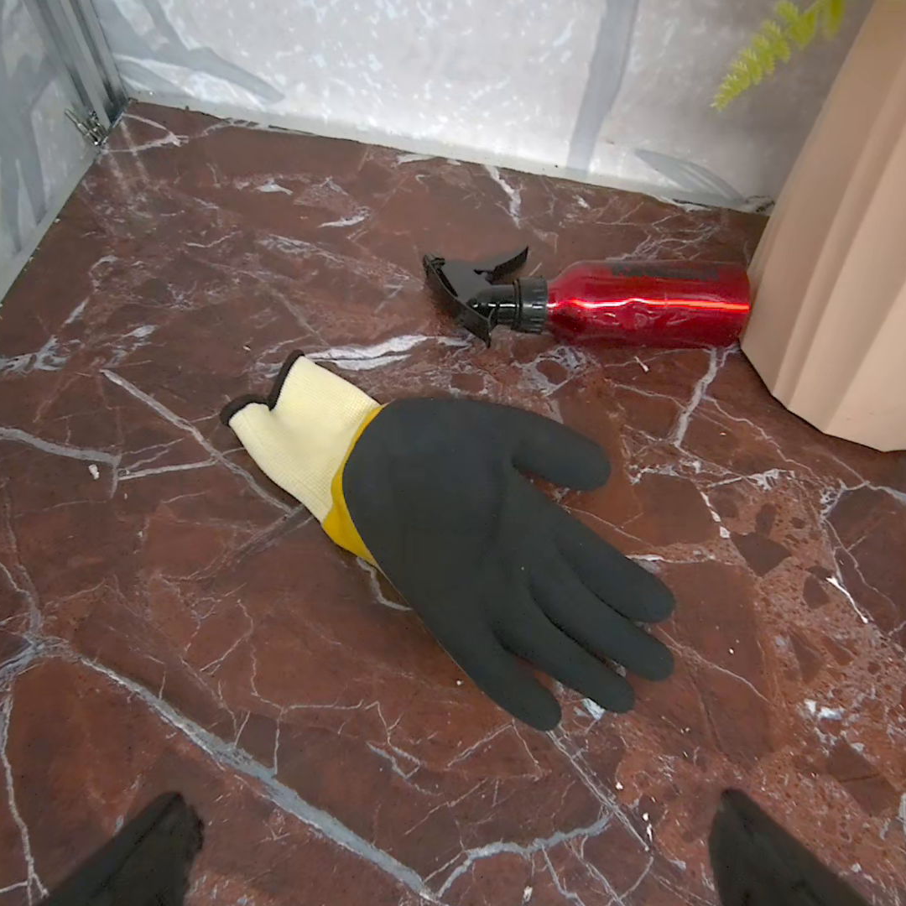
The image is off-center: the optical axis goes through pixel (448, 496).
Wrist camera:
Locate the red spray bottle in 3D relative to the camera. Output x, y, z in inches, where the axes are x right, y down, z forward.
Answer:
(3.6, -4.2, 12.8)
